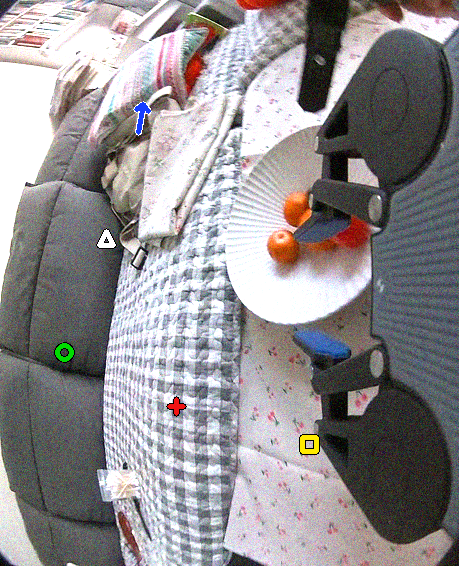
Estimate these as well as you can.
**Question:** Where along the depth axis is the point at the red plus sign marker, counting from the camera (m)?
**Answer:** 0.312 m.

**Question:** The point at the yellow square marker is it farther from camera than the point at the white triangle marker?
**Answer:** No.

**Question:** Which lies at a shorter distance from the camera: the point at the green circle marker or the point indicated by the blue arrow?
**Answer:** The point indicated by the blue arrow.

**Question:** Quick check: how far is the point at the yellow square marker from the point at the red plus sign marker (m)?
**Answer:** 0.175 m.

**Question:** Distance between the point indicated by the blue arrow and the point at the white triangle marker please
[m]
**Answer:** 0.398 m.

